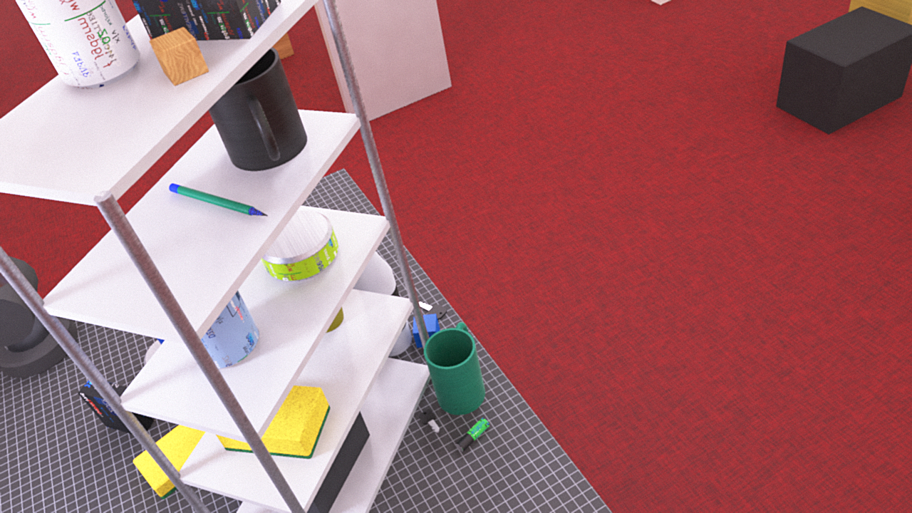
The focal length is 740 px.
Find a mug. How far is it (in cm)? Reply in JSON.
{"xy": [457, 380], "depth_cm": 93.9}
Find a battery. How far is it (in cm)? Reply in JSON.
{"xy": [472, 434], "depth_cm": 94.8}
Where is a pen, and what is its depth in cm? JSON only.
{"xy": [215, 199], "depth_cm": 67.5}
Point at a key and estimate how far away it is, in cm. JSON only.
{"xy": [434, 310], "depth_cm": 113.0}
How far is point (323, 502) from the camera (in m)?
0.89
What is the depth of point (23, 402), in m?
1.13
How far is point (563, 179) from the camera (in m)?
2.38
